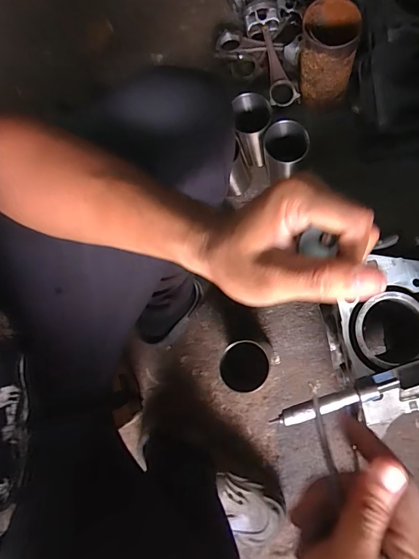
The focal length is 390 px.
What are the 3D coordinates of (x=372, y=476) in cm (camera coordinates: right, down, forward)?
(8.9, 10.4, 20.4)

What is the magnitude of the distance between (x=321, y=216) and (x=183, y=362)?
59.9 cm

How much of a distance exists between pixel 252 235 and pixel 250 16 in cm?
70.4

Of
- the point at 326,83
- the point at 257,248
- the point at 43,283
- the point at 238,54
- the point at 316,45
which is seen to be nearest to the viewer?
the point at 257,248

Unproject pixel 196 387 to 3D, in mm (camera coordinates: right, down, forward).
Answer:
(-12, 188, 738)

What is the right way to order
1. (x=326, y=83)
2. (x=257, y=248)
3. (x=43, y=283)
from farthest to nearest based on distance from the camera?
(x=326, y=83), (x=43, y=283), (x=257, y=248)

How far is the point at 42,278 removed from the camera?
41.8 cm

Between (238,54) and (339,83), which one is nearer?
(339,83)

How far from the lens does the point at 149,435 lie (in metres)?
0.71

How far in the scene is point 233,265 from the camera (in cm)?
22.2

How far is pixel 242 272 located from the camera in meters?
0.22

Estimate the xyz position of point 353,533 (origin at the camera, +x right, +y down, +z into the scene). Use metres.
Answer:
(0.075, 0.127, 0.199)

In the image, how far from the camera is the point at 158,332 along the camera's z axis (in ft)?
2.38

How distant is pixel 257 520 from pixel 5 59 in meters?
1.27

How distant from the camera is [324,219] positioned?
7.53 inches

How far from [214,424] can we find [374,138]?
589 mm

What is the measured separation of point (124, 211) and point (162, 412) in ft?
1.68

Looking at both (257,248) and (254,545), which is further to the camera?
(254,545)

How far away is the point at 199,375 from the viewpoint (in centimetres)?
74.6

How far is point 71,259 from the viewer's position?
0.42 m

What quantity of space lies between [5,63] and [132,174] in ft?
3.61

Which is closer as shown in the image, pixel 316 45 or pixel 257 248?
pixel 257 248

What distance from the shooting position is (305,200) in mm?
195
